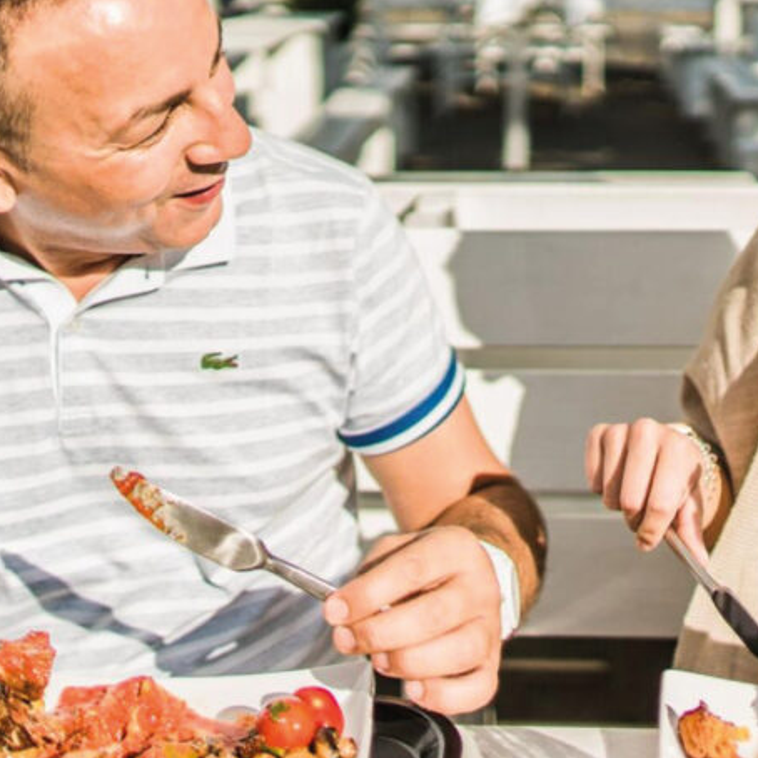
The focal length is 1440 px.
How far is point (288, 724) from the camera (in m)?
1.23
